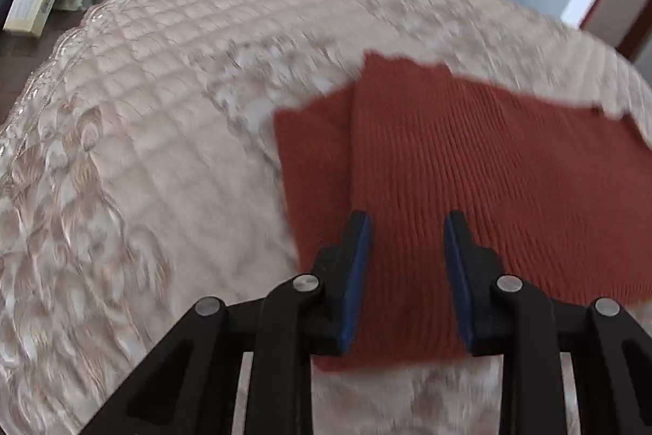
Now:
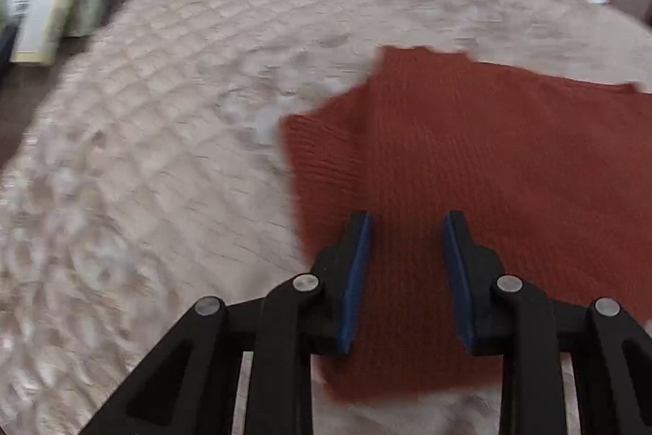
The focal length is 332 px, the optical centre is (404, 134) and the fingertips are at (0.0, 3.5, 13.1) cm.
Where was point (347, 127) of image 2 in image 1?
[334, 125]
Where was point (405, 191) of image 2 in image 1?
[391, 192]
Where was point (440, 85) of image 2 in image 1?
[422, 95]
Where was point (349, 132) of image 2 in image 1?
[337, 131]
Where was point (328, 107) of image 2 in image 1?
[316, 105]
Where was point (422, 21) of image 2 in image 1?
[405, 31]
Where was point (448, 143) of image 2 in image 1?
[430, 149]
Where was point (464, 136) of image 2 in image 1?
[440, 142]
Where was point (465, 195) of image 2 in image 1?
[446, 199]
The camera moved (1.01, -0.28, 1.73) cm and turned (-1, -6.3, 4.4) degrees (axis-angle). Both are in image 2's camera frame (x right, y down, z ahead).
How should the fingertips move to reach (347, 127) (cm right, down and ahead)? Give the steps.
In image 1: (334, 125)
Lens distortion: small
With the camera's turn undone = (334, 125) rotated by (1, 6.3, -4.4) degrees = (371, 123)
Parallax in x = 371 - 347 = 24 px
Pixels from centre = 371 - 404 = -33 px
Depth = (focal length * move right - pixels from centre * move ahead) / parallax = (332 * 1.01 - (-33) * 1.73) / 24 = (335.32 - (-57.09)) / 24 = 392.41 / 24 = 16.4 cm
Right of the camera = (x - centre x) * depth / focal length = (347 - 404) * 16.4 / 332 = -2.8 cm
Down from the camera = (y - centre y) * depth / focal length = (127 - 134) * 16.4 / 332 = -0.3 cm
Offset = (right, down, depth) - fingertips = (-2.8, -0.3, 16.4) - (0.0, 3.5, 13.1) = (-2.8, -3.8, 3.3) cm
Is that point where the fingertips would close? no
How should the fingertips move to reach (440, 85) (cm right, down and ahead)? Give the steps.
In image 1: (422, 95)
Lens distortion: too large to triangulate
Estimated depth ≈ 19.9 cm
Right of the camera = (x - centre x) * depth / focal length = (440 - 404) * 19.9 / 332 = 2.2 cm
Down from the camera = (y - centre y) * depth / focal length = (85 - 134) * 19.9 / 332 = -2.9 cm
Offset = (right, down, depth) - fingertips = (2.2, -2.9, 19.9) - (0.0, 3.5, 13.1) = (2.2, -6.4, 6.8) cm
Is that point where the fingertips would close? no
